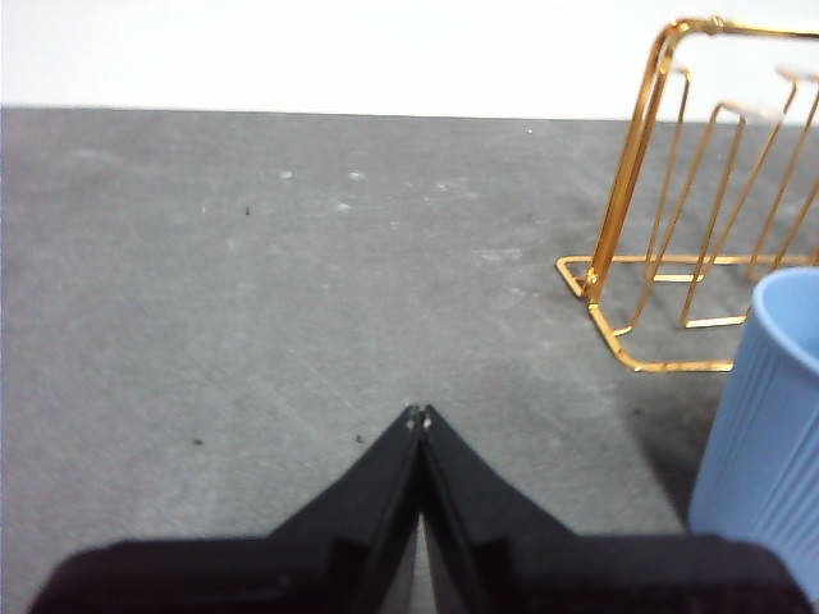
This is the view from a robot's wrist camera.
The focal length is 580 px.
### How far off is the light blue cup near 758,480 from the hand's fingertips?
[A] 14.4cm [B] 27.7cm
A

